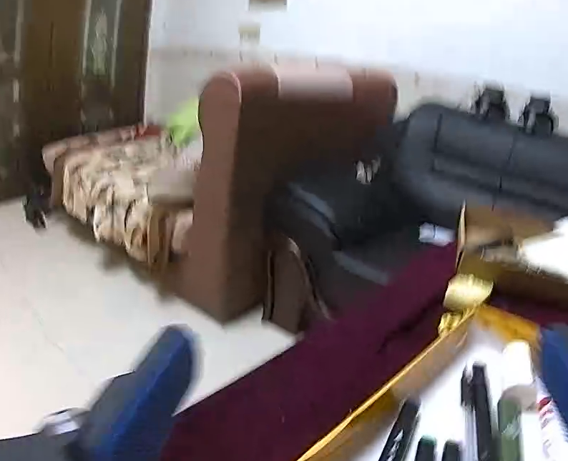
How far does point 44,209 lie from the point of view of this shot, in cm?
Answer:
Close to 244.1 cm.
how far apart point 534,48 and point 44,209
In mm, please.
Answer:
Around 2762 mm, point to point.
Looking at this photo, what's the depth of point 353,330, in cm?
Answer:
Close to 41.6 cm.
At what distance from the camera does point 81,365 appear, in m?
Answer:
Roughly 1.367 m from the viewpoint.
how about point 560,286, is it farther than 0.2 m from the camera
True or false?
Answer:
True.
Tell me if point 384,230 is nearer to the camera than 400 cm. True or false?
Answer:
True.
